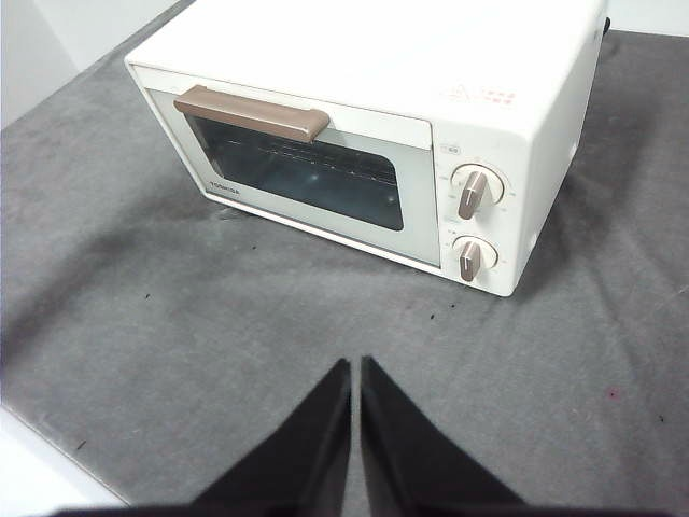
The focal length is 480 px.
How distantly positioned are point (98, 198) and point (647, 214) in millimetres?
645

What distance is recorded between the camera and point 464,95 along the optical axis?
0.313 metres

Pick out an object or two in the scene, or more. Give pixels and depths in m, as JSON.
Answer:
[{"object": "oven", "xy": [366, 141], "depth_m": 0.359}]

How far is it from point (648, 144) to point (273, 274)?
1.411ft

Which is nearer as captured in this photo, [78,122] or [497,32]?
[497,32]

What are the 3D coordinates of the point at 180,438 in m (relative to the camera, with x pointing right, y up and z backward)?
(-0.149, -0.157, -0.420)

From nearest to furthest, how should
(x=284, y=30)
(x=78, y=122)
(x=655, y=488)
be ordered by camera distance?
(x=655, y=488), (x=284, y=30), (x=78, y=122)

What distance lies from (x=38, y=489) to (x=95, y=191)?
1.253 feet

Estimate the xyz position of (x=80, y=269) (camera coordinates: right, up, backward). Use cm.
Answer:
(-31.7, -1.5, -56.7)

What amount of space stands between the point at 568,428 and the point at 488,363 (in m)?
0.076

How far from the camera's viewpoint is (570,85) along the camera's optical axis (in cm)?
33.4

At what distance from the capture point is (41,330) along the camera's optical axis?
0.520m

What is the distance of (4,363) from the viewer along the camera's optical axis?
0.501 metres

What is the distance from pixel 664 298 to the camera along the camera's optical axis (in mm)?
421

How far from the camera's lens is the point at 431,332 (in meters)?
0.440

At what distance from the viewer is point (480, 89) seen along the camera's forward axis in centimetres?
31.3

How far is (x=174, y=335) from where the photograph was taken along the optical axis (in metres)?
0.488
